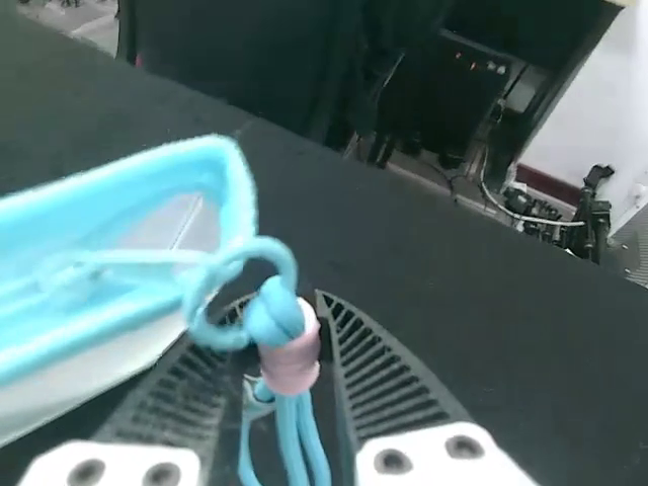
<question>Which lies at the greater depth: the spot at pixel 295,337 or the spot at pixel 505,434?</question>
<answer>The spot at pixel 505,434</answer>
<question>So how far away from us is the spot at pixel 358,264 in this picture?</question>
<answer>Around 13.4 inches</answer>
<question>How far is the spot at pixel 310,42 from the spot at pixel 295,337?</question>
<answer>Around 23.3 inches</answer>
<question>What distance separates the spot at pixel 397,378 from the camera?</question>
<answer>Around 3.8 inches</answer>
<question>Which is the closer of the two, the spot at pixel 310,42 or the spot at pixel 522,31?</question>
<answer>The spot at pixel 310,42</answer>
<question>Could you estimate how far the spot at pixel 627,446 is from the camera?</question>
<answer>Around 11.4 inches</answer>
<question>Distance between the spot at pixel 505,434 and the spot at pixel 358,264 please</question>
<answer>Around 5.7 inches</answer>
